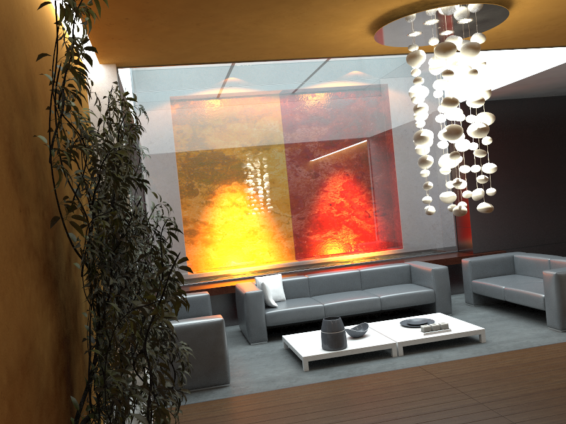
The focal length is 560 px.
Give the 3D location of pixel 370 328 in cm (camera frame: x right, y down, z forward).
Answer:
(102, 136, 654)

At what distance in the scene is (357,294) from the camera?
741cm

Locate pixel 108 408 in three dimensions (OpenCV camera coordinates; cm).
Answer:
(-78, 88, 248)

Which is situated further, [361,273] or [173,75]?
[173,75]

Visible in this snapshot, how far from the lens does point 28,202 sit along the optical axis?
2.17 m

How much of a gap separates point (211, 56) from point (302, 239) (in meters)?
4.49

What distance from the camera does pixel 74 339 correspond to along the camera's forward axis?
2.85m

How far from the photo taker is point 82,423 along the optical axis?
2442mm

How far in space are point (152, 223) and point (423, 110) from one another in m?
5.17

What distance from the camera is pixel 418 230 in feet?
30.2

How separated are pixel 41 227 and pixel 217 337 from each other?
315 cm

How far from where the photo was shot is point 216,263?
8496mm

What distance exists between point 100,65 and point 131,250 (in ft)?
8.88

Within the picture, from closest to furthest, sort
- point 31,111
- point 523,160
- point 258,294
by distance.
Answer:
point 31,111 < point 258,294 < point 523,160

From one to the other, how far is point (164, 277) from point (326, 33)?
8.01 feet

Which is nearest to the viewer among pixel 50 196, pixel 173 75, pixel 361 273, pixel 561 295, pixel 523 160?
pixel 50 196

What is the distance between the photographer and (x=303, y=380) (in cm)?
528

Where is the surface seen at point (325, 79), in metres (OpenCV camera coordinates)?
(0.67, -2.10, 8.88)

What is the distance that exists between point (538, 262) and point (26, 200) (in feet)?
22.5

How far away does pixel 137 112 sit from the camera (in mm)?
8270

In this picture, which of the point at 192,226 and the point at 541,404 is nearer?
the point at 541,404

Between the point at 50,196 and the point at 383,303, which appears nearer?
the point at 50,196

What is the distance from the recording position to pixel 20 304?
1902 mm
